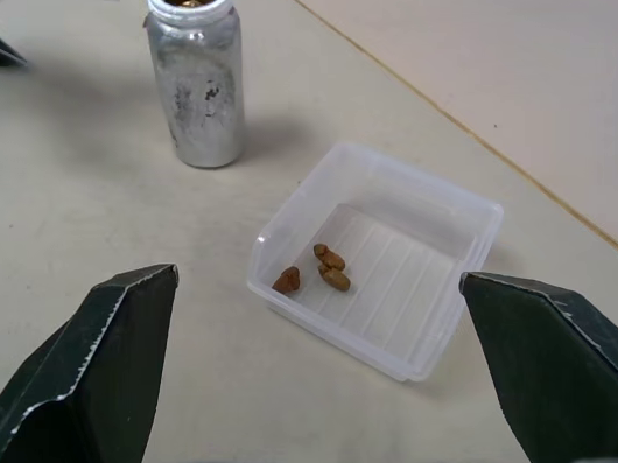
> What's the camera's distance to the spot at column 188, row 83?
About 0.247 m
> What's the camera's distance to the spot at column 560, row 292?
About 0.078 m
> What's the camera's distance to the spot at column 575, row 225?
About 0.285 m
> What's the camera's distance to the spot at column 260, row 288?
About 0.227 m
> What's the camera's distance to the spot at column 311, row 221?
About 0.267 m
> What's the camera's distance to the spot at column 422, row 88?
About 0.367 m
